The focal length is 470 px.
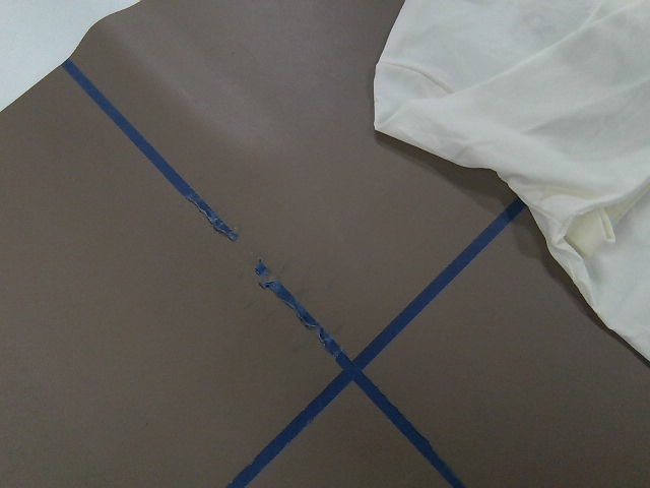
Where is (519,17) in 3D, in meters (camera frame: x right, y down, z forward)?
(0.179, -0.211, 0.434)

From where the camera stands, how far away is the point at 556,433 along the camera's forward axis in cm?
33.8

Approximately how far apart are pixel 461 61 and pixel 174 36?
0.272 metres

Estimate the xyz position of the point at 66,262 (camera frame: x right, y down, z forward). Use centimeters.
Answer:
(-22.1, 1.4, 40.3)

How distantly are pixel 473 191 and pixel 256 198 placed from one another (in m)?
0.183

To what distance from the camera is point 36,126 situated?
0.440m

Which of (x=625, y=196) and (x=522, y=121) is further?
(x=522, y=121)

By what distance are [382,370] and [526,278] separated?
0.134m

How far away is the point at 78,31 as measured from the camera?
47.0 centimetres

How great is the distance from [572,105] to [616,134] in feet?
0.142

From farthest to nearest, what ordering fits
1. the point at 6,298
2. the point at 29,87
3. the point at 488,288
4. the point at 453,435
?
1. the point at 29,87
2. the point at 6,298
3. the point at 488,288
4. the point at 453,435

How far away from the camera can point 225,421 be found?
14.13 inches

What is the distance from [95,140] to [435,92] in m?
0.310

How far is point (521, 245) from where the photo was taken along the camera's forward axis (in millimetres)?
377

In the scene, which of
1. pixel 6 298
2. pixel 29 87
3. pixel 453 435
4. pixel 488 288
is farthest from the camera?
pixel 29 87

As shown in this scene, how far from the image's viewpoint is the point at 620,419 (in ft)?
1.108

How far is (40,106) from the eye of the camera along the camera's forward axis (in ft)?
1.463

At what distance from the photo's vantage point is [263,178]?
0.409 m

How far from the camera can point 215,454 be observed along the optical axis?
0.353 metres

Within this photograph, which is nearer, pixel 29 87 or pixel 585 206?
pixel 585 206

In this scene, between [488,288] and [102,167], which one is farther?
[102,167]

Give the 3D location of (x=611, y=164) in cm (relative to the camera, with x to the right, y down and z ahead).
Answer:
(23.2, -6.7, 38.1)

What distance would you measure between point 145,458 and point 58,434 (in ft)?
0.242
